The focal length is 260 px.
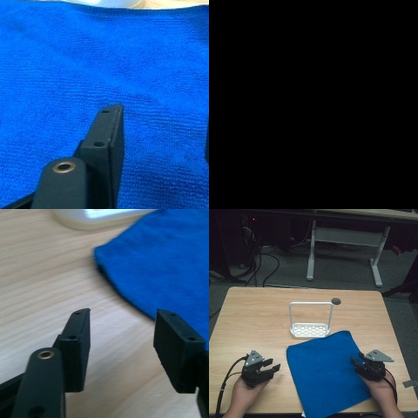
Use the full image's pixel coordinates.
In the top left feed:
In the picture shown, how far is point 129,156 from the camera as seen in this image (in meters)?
0.144

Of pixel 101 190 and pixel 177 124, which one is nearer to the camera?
pixel 101 190

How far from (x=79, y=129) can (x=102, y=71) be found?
0.050 metres

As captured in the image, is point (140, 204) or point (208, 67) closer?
point (140, 204)

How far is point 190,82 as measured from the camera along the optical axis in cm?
17.3

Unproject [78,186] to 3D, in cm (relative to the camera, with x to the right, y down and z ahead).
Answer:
(-0.6, 2.0, 6.2)

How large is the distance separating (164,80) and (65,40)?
0.280 feet

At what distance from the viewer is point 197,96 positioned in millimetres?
164

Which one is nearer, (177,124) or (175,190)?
(175,190)

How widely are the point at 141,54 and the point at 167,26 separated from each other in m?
0.043

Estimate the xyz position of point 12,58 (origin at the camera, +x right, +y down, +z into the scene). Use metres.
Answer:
(-0.066, -0.034, 0.202)

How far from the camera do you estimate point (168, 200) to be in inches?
4.97

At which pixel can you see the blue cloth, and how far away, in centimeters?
[44, 71], 19.1 centimeters

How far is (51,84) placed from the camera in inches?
7.19

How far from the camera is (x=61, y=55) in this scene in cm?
19.9

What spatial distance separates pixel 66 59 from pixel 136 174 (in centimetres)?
10.3

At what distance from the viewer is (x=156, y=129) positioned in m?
0.152

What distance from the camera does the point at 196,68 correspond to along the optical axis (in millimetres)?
182
